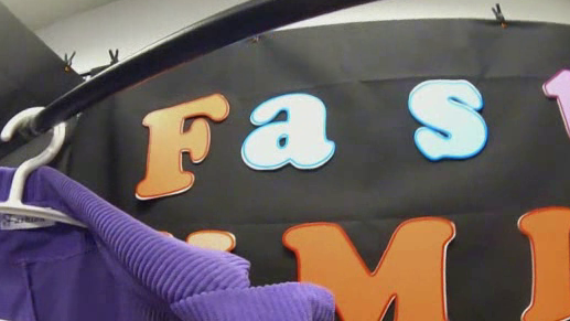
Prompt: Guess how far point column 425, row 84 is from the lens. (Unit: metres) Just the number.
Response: 0.877

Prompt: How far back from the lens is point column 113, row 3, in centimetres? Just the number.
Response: 225.9

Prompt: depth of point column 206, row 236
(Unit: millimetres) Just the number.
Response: 801

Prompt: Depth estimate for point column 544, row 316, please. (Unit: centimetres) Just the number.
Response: 53.4

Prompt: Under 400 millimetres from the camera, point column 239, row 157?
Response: no

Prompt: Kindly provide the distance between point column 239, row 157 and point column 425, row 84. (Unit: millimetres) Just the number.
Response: 538

